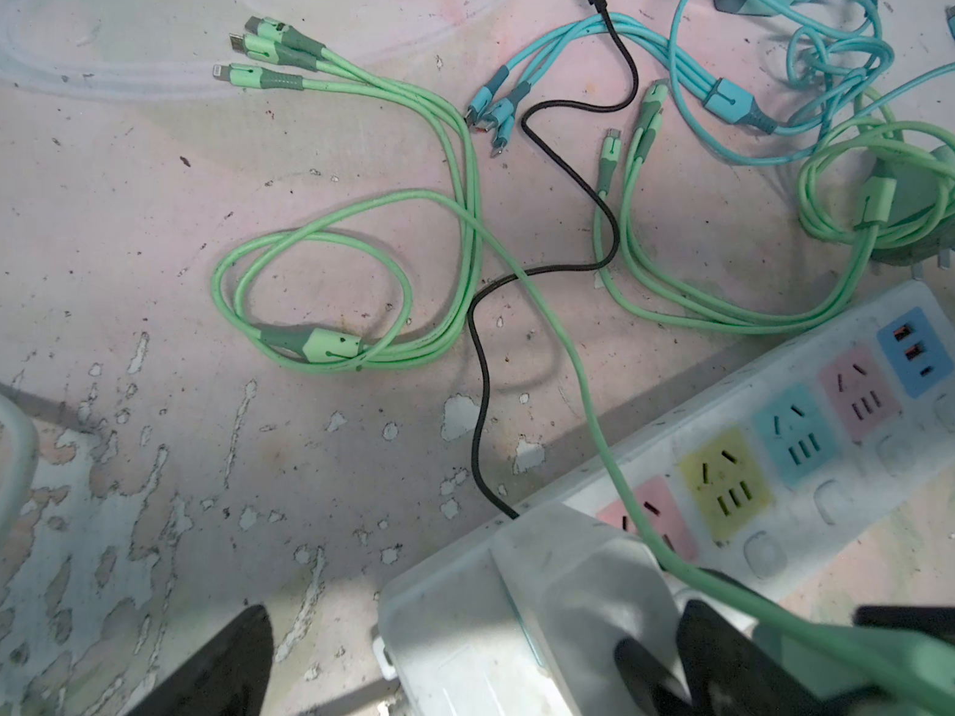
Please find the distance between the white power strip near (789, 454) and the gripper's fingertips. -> It measures 163 millimetres.
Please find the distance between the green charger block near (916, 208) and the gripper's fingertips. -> It measures 286 millimetres.
